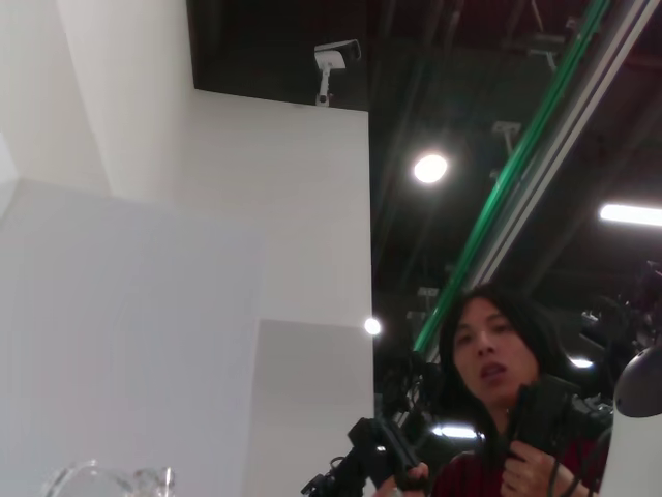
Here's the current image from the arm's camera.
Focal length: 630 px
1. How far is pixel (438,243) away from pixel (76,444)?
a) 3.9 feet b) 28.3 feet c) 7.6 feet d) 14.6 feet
d) 14.6 feet
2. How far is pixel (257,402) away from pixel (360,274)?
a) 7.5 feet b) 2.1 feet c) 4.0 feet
b) 2.1 feet
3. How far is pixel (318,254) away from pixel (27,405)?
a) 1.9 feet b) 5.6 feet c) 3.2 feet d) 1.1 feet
b) 5.6 feet
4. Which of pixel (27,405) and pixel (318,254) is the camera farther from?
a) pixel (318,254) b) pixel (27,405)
a) pixel (318,254)
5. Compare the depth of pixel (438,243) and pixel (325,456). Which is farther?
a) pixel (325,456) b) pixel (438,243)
b) pixel (438,243)
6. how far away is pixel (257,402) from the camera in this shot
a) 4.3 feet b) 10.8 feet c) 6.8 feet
c) 6.8 feet
